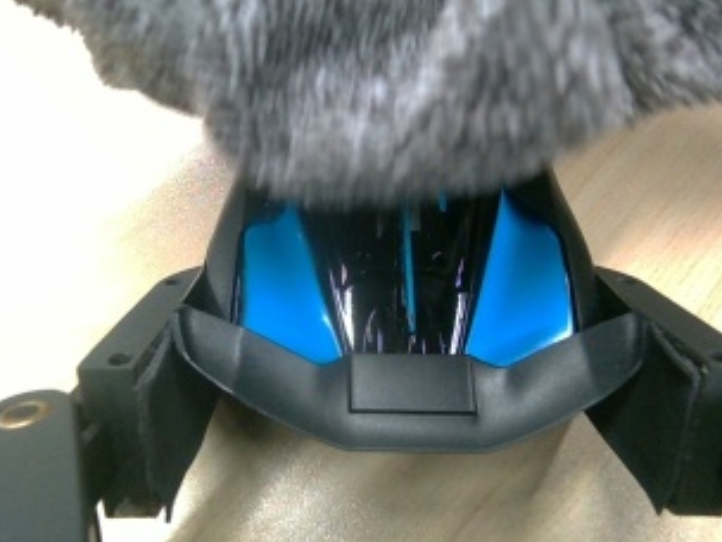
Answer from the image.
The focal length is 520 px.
Give me the direct distance from the surface at 110,174 to the surface at 625,410. Roughly is fine. Answer: 0.12 metres
quick check: the surface at 549,486 or the surface at 165,22 closer to cam? Answer: the surface at 165,22
What's the camera depth reading for the surface at 81,305? Roughly is fine. Answer: 0.11 metres
How far does the surface at 81,305 sit from the surface at 165,22? Roughly is fine. Answer: 0.07 metres
Find the distance between the surface at 469,388 and the camera. Roughly is fine. Answer: 0.07 metres
